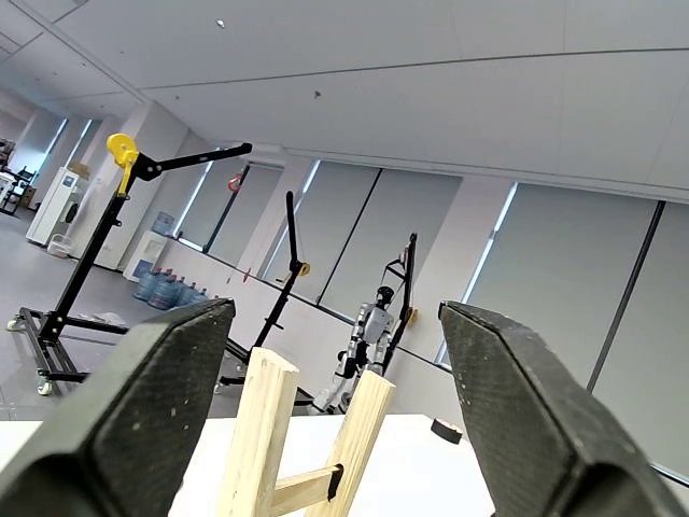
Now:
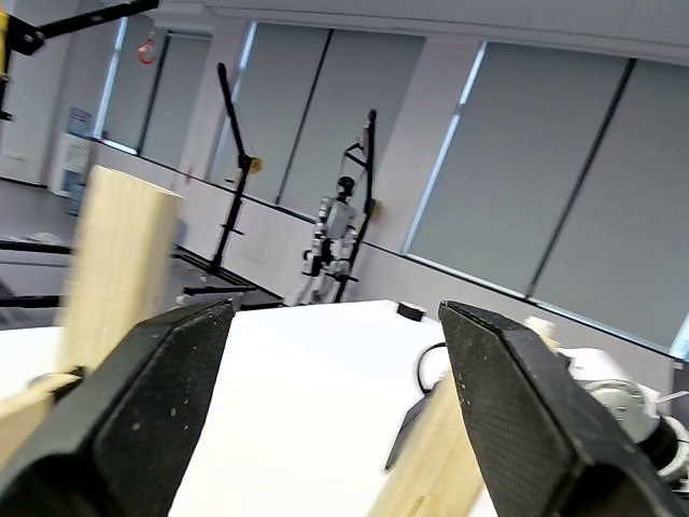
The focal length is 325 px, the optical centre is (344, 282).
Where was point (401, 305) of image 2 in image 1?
[435, 422]
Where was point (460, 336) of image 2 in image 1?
on the gripper
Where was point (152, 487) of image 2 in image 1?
on the gripper
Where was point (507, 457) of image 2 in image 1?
on the gripper
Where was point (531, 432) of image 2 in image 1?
on the gripper
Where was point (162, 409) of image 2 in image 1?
on the gripper
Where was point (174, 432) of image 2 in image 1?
on the gripper
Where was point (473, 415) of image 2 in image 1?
on the gripper
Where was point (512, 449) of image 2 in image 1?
on the gripper
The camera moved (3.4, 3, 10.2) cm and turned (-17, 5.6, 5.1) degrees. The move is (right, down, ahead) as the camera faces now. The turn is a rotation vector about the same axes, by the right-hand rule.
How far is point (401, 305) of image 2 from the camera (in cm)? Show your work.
Same point in image 1: (435, 422)
Lens distortion: small
With the camera's turn undone = (435, 422) rotated by (17, -5.6, -5.1) degrees = (403, 310)
Shift in y = 310 - 305 = 5 px, too small to triangulate
Depth ≈ 130.1 cm
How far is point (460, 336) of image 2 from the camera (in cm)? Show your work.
Same point in image 1: it moves with the camera, so can't triangulate
Depth ≈ 8.6 cm
